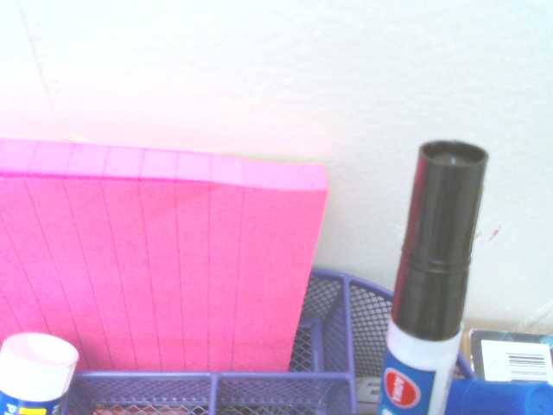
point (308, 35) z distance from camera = 4 inches
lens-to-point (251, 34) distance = 4 inches
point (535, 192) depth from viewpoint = 6 inches
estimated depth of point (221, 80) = 5 inches
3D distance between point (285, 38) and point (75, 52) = 2 inches
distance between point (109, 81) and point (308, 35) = 2 inches
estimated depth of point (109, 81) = 5 inches
